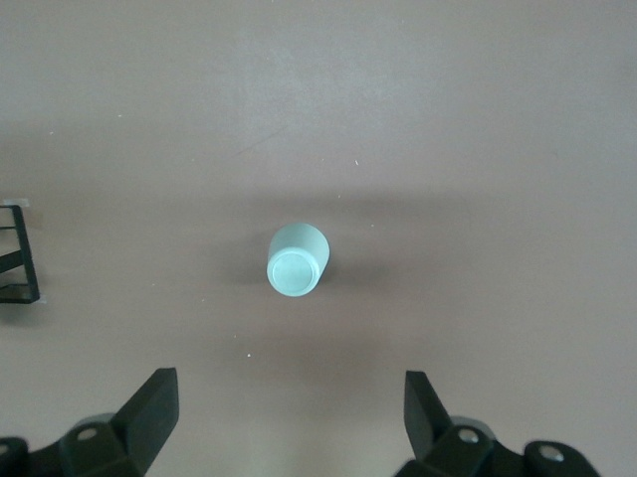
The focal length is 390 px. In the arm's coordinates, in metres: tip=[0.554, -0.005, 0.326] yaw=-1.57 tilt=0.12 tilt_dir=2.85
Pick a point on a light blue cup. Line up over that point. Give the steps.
Light blue cup: at (300, 248)
Spot straight below the gripper: (318, 229)
Gap right in the image ≈ -0.017 m
Gap up in the image ≈ -0.006 m
Image right, in the arm's axes = (cos(yaw), sin(yaw)) = (cos(-1.57), sin(-1.57)) = (0.001, -1.000)
Image up, in the arm's axes = (-sin(yaw), cos(yaw)) = (1.000, 0.001)
Move = gap right · image right + gap up · image up = -0.017 · (0.001, -1.000) + (-0.006) · (1.000, 0.001) = (-0.006, 0.017) m
New position = tip + move = (0.554, -0.005) + (-0.006, 0.017) = (0.548, 0.012) m
Distance to move = √((-0.006)² + 0.017²) = 0.018 m
Lined up before moving (within 0.02 m)? 0.018 < 0.02, so yes
